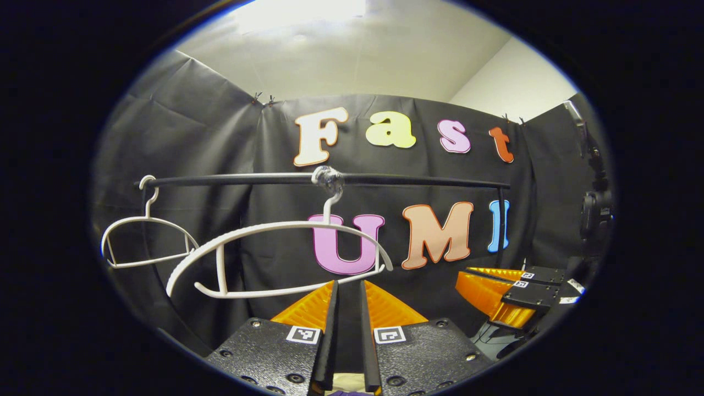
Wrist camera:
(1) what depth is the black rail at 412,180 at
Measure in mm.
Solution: 267 millimetres
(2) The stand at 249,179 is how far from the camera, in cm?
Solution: 20.7 centimetres
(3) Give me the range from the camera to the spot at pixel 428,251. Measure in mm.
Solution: 575 millimetres
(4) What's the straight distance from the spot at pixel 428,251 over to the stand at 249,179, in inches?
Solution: 23.9 inches
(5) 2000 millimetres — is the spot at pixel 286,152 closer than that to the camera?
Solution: Yep
